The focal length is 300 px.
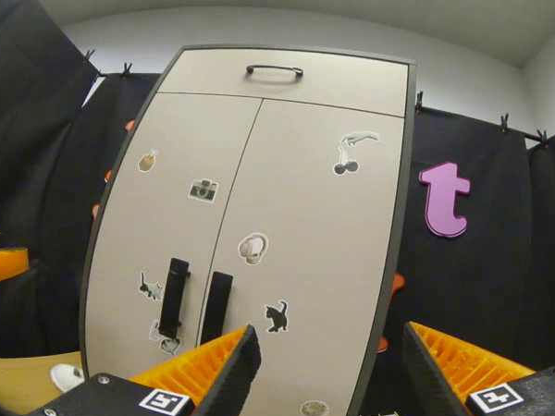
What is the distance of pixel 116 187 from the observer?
517 millimetres

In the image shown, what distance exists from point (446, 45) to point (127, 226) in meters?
2.695

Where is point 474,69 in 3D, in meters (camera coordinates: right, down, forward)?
(1.551, -1.274, 1.761)

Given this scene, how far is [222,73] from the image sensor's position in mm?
582

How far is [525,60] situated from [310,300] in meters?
3.086

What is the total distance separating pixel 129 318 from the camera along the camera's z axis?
0.452 m

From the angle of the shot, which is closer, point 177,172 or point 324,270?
point 324,270

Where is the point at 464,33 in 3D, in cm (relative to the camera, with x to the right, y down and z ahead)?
(156.2, -173.6, 177.7)

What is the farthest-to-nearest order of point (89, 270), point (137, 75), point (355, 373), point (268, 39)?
point (268, 39) > point (137, 75) > point (89, 270) > point (355, 373)

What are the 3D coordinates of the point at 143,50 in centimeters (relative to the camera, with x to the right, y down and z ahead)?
(-130.4, -157.4, 216.6)

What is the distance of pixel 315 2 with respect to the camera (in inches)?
79.98

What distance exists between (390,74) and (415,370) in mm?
566

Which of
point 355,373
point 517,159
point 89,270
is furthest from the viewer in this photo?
point 517,159

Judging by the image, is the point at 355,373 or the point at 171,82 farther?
the point at 171,82

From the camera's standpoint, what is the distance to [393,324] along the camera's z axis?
79.5cm

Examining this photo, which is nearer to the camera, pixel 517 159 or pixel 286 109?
pixel 286 109

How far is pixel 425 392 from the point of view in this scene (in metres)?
0.090

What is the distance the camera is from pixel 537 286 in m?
0.651

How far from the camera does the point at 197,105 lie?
0.558 m

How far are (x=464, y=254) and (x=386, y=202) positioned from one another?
59.8cm

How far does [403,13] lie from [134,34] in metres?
2.537

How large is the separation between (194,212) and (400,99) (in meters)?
0.422

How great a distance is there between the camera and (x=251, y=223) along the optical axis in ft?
1.477
